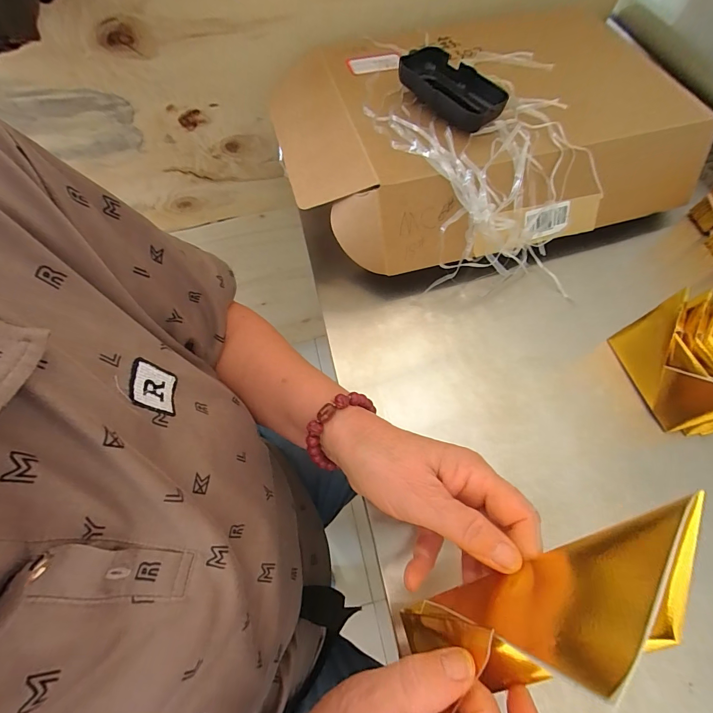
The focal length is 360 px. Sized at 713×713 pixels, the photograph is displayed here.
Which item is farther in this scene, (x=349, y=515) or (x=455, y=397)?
(x=349, y=515)

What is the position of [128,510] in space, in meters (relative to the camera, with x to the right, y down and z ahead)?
(-0.111, 0.075, 0.175)

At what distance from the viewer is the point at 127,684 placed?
155mm

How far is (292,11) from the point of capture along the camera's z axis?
0.419m

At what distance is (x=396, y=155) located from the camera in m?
0.320

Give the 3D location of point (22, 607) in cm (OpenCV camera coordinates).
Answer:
(-12.6, 9.4, 13.5)

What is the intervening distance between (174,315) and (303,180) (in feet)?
0.675

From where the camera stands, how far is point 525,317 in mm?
364

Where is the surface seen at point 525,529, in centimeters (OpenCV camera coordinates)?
(9.5, 9.8, 20.3)

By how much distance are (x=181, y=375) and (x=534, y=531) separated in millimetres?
230

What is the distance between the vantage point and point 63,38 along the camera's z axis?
0.383 meters

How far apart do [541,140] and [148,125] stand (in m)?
0.483

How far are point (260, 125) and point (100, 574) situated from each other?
565 millimetres

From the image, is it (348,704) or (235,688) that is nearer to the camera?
(348,704)

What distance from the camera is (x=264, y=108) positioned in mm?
497

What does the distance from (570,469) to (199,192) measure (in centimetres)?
64.5

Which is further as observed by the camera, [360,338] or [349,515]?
[349,515]

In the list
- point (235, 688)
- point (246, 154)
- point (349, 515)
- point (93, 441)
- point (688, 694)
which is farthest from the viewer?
point (349, 515)

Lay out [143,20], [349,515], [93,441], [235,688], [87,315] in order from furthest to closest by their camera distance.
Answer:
1. [349,515]
2. [143,20]
3. [235,688]
4. [87,315]
5. [93,441]

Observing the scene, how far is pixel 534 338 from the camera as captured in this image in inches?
13.96

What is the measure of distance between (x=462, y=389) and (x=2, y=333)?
0.304 meters

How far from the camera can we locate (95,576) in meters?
0.154

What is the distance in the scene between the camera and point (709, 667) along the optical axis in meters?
0.242
